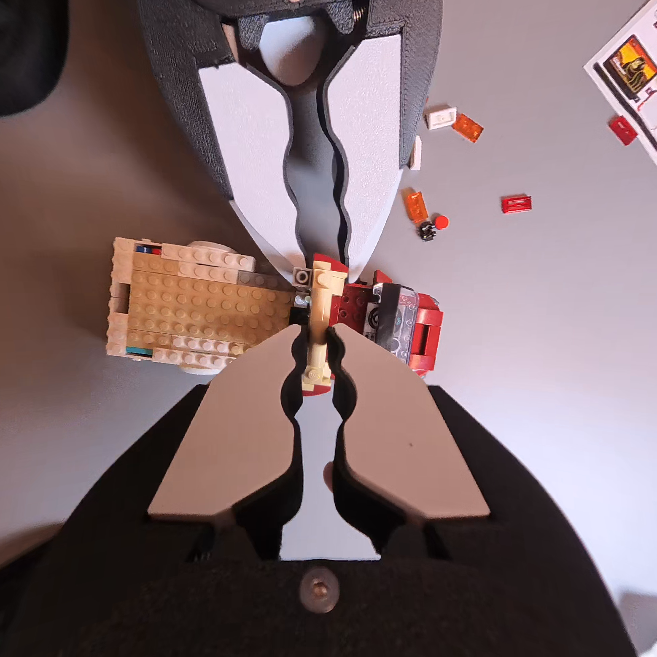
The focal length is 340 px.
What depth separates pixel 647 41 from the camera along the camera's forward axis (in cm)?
21.9

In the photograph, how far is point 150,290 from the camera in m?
0.18

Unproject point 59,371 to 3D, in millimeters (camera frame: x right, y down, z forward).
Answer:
(-165, 27, 200)

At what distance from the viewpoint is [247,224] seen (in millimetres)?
144

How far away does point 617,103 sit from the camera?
22.0 cm

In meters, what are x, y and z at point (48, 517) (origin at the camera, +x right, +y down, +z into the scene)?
(-0.179, 0.121, 0.203)

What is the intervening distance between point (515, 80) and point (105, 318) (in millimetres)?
282

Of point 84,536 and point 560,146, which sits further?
point 560,146

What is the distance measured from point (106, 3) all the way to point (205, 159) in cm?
15.4

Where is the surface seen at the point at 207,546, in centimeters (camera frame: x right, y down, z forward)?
(-2.2, 3.9, 5.7)

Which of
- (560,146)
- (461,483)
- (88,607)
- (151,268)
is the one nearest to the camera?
(88,607)

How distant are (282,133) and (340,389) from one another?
0.310 feet

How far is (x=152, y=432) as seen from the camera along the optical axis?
0.08 m

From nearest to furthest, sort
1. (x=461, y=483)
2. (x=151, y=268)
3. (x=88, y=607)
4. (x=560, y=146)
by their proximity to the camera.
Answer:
(x=88, y=607) → (x=461, y=483) → (x=151, y=268) → (x=560, y=146)

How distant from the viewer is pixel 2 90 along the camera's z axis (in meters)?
0.18

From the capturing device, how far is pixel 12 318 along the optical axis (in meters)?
0.20

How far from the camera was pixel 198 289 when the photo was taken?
7.27 inches

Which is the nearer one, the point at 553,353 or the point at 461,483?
the point at 461,483

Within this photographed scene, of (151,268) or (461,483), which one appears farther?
(151,268)

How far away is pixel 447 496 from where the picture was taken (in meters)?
0.07

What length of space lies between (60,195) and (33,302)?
6.4 cm

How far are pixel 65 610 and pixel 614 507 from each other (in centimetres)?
31.4

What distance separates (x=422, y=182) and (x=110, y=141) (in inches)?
7.19
